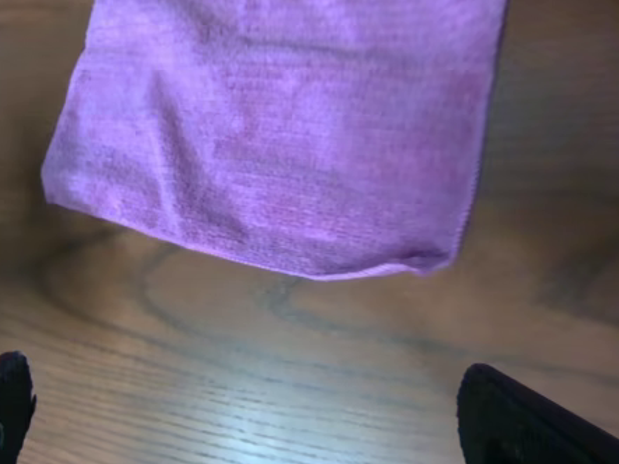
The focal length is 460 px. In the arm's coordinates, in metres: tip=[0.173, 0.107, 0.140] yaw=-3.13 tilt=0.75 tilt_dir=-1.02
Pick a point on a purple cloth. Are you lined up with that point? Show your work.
Purple cloth: at (270, 129)
Where the gripper would land if lowered vertically: (372, 353)
Error right in the image ≈ -0.054 m
Error up in the image ≈ 0.130 m
Image right, in the arm's axes = (cos(yaw), sin(yaw)) = (cos(-3.13), sin(-3.13)) = (-1.000, -0.012)
Image up, in the arm's axes = (-sin(yaw), cos(yaw)) = (0.012, -1.000)
Move = error right × image right + error up × image up = -0.054 × (-1.000, -0.012) + 0.130 × (0.012, -1.000) = (0.056, -0.129) m
New position = tip + move = (0.173, 0.107) + (0.056, -0.129) = (0.229, -0.022) m
Length of the move = √(0.056² + (-0.129)²) = 0.141 m
Lined up (within 0.02 m)? 0.141 ≥ 0.02, so no
